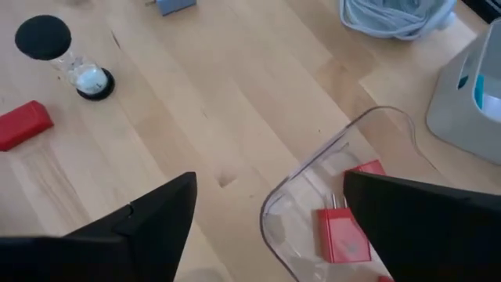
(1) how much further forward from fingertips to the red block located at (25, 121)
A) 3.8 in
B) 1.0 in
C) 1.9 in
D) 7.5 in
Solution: D)
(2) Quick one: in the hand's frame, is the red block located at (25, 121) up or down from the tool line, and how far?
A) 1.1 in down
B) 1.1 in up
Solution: A)
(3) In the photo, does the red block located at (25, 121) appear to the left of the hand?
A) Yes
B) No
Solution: A)
